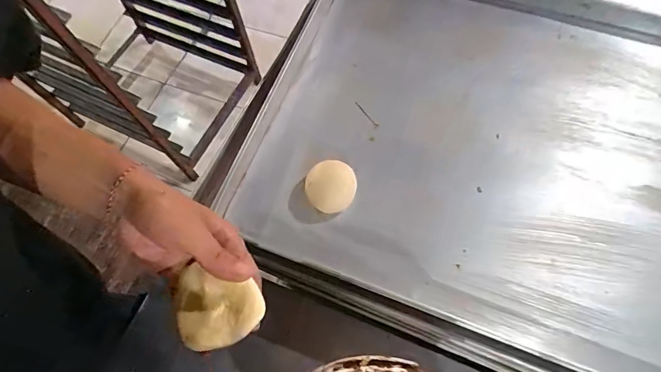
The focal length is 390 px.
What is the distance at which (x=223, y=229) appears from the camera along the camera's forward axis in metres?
0.321

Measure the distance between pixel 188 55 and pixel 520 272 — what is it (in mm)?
1608

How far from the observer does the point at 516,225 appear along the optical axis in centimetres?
42.2

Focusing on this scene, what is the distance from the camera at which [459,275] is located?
0.407 m

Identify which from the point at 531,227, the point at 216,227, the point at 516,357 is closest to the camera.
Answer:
the point at 216,227

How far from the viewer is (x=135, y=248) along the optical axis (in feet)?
1.075

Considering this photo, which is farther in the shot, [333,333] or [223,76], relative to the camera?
[223,76]

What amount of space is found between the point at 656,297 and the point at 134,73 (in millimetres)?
1917

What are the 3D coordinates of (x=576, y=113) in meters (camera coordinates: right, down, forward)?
(0.295, -0.087, 0.467)

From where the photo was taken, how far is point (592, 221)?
42.0cm

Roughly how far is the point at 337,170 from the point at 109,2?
201.4 cm

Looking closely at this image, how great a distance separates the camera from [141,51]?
1.755m

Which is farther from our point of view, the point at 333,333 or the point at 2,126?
the point at 333,333

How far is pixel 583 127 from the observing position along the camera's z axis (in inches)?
18.08

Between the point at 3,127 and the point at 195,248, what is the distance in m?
0.191

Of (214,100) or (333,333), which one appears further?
(214,100)

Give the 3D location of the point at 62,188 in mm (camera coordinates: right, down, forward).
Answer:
(-227, 2, 329)

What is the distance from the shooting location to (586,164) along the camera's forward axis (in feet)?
1.452

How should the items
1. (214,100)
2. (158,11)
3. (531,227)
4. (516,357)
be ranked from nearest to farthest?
(516,357), (531,227), (158,11), (214,100)

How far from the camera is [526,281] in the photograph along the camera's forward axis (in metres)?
0.400

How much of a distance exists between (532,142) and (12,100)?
0.521 meters

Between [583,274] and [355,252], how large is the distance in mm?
236

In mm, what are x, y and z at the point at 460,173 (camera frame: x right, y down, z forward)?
(149, -14, 446)
